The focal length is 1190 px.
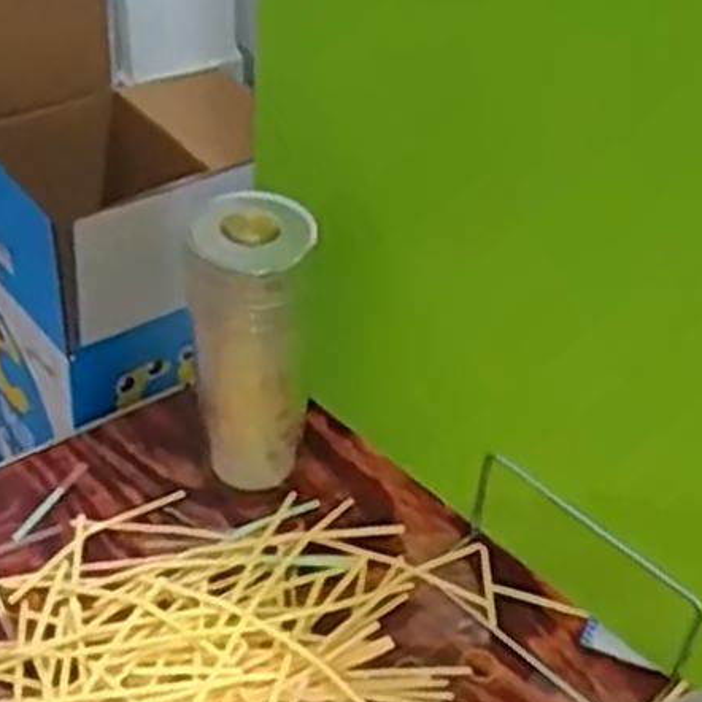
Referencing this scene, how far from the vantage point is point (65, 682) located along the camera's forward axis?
606 mm

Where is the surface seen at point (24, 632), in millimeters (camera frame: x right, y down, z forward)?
(-175, 152, 636)

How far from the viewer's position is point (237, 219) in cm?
61.4

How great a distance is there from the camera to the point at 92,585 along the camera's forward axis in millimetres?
658

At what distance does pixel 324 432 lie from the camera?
0.752m

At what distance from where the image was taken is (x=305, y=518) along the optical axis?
0.702 metres

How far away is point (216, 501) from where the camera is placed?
72.4 centimetres

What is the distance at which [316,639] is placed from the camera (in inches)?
25.04

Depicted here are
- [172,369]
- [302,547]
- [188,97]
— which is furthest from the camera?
[188,97]

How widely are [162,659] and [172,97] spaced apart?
1.987ft

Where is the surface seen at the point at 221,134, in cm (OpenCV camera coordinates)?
(-11.9, -19.9, 111.2)

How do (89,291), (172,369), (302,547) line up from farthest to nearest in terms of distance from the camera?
(172,369), (89,291), (302,547)

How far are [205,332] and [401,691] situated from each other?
0.218m

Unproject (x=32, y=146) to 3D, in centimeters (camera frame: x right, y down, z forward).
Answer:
(-27.0, -17.2, 103.0)

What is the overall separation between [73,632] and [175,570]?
0.215ft

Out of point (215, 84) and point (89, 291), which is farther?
point (215, 84)

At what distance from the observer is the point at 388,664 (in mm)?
635

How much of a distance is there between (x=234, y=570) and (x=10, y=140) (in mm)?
515

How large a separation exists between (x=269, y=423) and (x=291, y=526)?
0.066 meters

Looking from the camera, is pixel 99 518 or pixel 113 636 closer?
pixel 113 636

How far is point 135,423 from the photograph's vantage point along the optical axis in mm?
766

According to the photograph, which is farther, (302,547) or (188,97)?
(188,97)

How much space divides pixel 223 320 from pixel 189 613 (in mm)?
158
